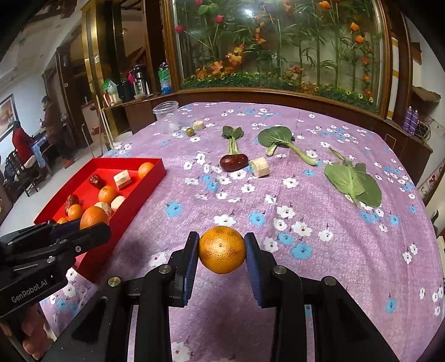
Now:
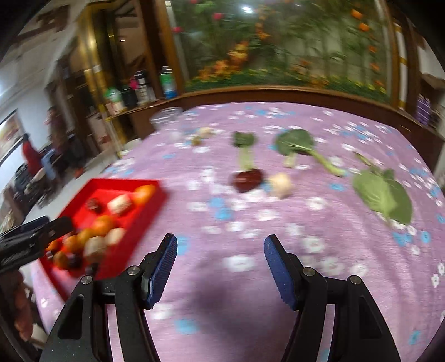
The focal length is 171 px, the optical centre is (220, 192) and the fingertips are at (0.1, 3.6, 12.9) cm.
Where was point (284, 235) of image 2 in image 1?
[261, 203]
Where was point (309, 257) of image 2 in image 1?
[282, 220]
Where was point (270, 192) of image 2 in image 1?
[252, 173]
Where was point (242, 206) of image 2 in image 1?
[228, 182]
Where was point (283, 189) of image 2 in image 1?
[263, 170]
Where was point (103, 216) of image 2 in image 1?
[106, 186]
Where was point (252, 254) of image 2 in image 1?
[234, 214]
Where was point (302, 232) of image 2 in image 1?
[277, 202]
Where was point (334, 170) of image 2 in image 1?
[308, 160]
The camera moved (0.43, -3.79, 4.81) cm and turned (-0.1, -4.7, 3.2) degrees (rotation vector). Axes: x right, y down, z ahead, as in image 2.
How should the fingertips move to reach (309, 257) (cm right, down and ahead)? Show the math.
In image 1: (282, 220)
Lens distortion: too large to triangulate
Depth ≈ 15.6 cm
Right of the camera ≈ 9.7 cm
Down from the camera ≈ 7.0 cm
From the fingertips = (right, down, depth) − fingertips = (9.7, 7.0, 15.6) − (0.1, 3.6, 12.9) = (9.6, 3.4, 2.7) cm
Between the fingers? no
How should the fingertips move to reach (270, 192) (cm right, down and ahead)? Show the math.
In image 1: (252, 173)
Lens distortion: small
Corrected for the turn = (252, 173) rotated by (0.1, 4.7, -3.2) degrees = (266, 170)
Parallax in y = 170 − 192 = -22 px
Pixels from centre = 170 − 192 = -22 px
Depth = (focal length × move down − pixels from centre × move ahead) ÷ parallax = (171 × (-3.79) − (-22) × 4.81) ÷ (-22) = (-648.09 − (-105.82)) ÷ (-22) = -542.27 ÷ (-22) = 24.6 cm
Right of the camera ≈ 7.5 cm
Down from the camera ≈ 0.1 cm
From the fingertips = (right, down, depth) − fingertips = (7.5, 0.1, 24.6) − (0.1, 3.6, 12.9) = (7.4, -3.5, 11.7) cm
Between the fingers? no
